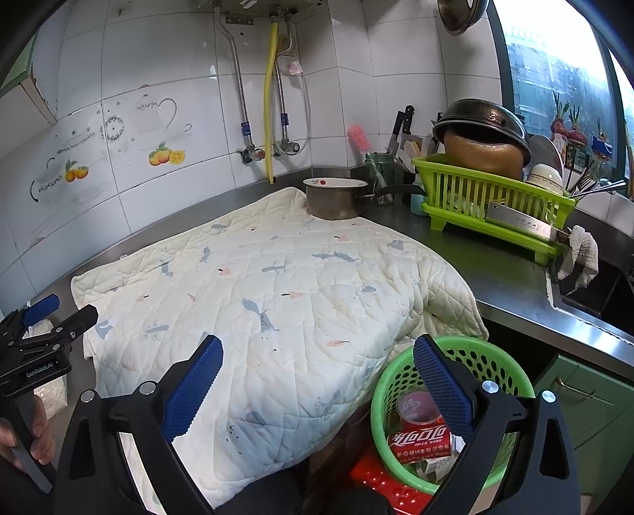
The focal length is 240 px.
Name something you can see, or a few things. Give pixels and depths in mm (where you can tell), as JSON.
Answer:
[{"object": "green mesh trash basket", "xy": [472, 354]}, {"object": "metal pot", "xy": [337, 198], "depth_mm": 620}, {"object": "red cola can", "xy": [420, 442], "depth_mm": 281}, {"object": "plastic cup", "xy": [418, 406], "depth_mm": 353}, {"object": "green dish rack", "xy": [459, 220], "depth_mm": 493}]

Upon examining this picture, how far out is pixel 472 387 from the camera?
0.07 metres

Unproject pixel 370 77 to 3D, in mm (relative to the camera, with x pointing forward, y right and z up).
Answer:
(679, 199, 709)

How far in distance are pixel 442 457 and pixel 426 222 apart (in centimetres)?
57.1

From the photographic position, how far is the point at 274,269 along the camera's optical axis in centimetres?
47.2

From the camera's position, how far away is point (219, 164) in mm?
591

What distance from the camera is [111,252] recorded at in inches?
16.46

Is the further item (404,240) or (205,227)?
(205,227)

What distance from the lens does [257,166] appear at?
687 millimetres

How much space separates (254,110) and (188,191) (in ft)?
1.01

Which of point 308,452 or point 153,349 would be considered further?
point 153,349

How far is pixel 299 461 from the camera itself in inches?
9.22

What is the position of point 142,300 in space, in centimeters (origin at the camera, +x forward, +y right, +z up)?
(41.5, -36.5, -6.6)

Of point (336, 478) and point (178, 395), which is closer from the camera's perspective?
point (178, 395)

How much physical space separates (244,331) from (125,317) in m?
0.28

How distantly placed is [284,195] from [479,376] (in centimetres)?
71.8

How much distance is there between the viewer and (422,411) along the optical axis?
342mm

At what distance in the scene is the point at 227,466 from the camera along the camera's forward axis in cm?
17.5
